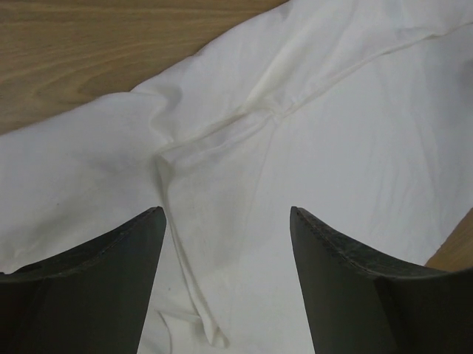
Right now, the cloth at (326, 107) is 19 cm from the gripper tips.
